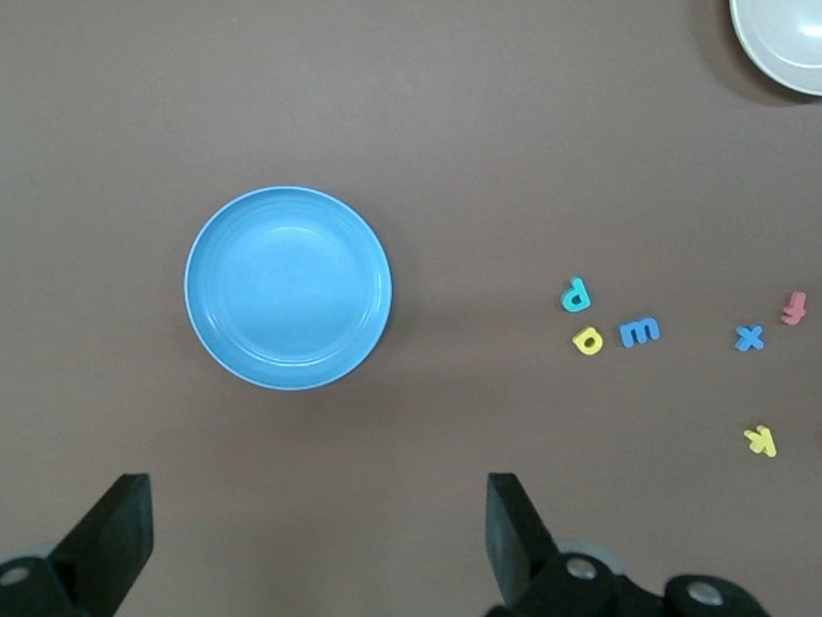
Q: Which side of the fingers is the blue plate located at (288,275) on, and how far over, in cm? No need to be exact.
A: 6cm to the left or so.
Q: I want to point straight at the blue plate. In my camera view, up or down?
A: Shift up, then it points at the blue plate.
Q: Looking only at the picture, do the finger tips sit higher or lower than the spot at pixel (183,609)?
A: In the picture, the finger tips appear higher than the spot at pixel (183,609).
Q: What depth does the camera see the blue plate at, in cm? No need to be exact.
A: The depth is 56cm.
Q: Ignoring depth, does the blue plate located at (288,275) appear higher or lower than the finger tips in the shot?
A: The blue plate located at (288,275) is higher in the shot.
